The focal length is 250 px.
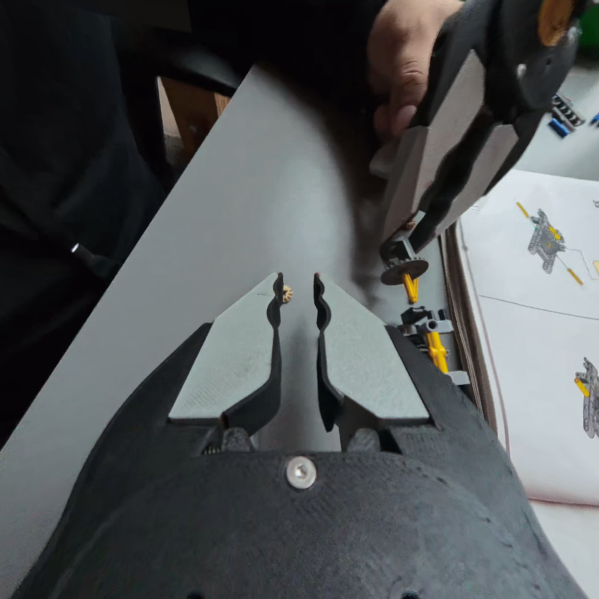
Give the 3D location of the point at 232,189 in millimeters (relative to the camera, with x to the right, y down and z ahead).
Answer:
(-55, -89, 204)

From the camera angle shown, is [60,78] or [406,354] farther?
[60,78]

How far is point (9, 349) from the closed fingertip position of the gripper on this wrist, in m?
0.197

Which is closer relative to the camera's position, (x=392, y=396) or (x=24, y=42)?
(x=392, y=396)

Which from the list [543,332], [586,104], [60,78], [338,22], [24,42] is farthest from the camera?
[586,104]

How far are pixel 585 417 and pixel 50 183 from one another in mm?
369

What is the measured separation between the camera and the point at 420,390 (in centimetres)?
7.1

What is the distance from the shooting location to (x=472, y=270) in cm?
18.9

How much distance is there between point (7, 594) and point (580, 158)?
53.1cm

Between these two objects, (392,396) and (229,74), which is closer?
(392,396)

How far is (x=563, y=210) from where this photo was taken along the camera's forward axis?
0.766ft

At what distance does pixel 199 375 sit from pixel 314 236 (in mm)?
148

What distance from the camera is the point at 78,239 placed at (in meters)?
0.181

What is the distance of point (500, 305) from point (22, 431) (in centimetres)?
30.4

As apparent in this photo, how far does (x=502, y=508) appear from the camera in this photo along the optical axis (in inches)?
1.91

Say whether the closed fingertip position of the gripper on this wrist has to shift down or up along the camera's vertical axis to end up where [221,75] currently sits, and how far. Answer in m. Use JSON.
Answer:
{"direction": "up", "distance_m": 0.222}

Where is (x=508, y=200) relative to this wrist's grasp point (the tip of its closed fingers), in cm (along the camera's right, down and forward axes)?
(18.9, -7.5, 7.4)

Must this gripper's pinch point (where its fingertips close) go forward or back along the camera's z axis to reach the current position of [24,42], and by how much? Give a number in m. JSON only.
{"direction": "back", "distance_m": 0.025}

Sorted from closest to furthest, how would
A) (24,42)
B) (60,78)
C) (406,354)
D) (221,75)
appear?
(406,354) < (24,42) < (60,78) < (221,75)

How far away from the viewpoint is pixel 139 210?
0.783ft

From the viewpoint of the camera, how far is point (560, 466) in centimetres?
14.3

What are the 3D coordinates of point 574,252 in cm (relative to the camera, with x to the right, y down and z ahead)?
(23.7, -4.1, 21.6)

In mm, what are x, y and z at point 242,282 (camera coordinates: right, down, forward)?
(-40, -12, 177)

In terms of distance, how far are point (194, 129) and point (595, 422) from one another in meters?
1.214

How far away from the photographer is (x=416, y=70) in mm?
154

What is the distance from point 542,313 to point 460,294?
64 mm

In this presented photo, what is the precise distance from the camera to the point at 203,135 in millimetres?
955
